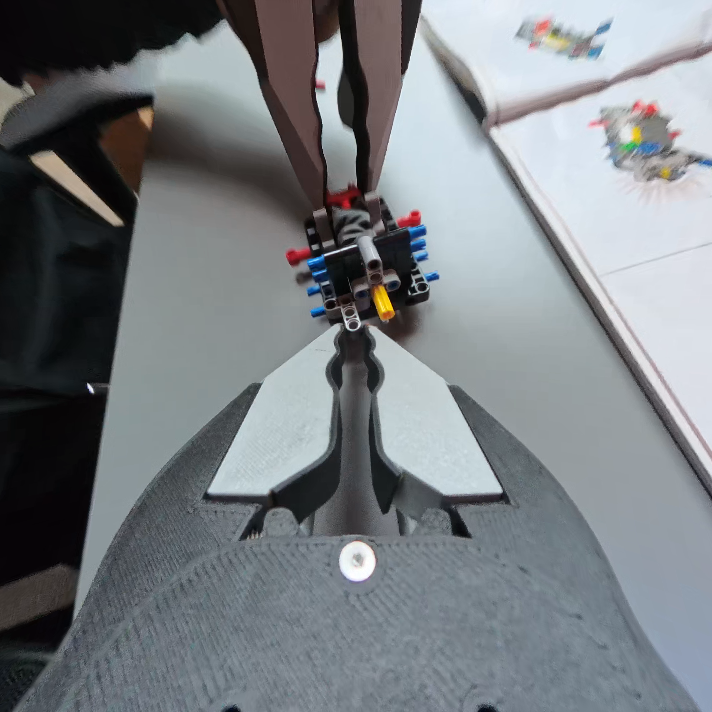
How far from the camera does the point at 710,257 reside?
0.151m

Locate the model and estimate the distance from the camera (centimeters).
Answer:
(366,266), 13.0 centimeters

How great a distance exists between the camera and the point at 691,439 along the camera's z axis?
12.7cm

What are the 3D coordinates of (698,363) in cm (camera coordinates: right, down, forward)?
(15.6, 0.4, 13.6)

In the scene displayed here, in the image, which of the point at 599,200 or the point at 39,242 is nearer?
the point at 599,200

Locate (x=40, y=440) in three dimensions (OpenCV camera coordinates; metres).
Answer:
(-0.194, 0.052, 0.184)

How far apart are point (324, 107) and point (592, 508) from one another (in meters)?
0.326

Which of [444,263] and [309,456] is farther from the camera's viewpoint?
[444,263]

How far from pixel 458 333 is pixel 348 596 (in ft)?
0.468

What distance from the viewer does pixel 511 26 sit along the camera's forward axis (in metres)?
0.231

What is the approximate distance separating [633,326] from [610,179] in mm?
94

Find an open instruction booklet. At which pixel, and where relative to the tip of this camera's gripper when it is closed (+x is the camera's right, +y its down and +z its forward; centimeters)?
(616, 193), offset (15.0, -8.0, 1.9)

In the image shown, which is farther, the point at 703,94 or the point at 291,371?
the point at 703,94

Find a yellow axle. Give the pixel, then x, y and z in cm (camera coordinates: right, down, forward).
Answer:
(383, 304), at (1.2, -2.3, 13.5)

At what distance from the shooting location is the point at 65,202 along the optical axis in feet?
0.802

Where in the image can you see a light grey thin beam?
(351, 317)

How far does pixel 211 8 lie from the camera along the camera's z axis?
196 mm

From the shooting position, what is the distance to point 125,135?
0.813 meters

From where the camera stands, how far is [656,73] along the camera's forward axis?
193 millimetres

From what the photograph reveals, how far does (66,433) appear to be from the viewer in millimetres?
196

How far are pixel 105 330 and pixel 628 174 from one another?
1.170 feet
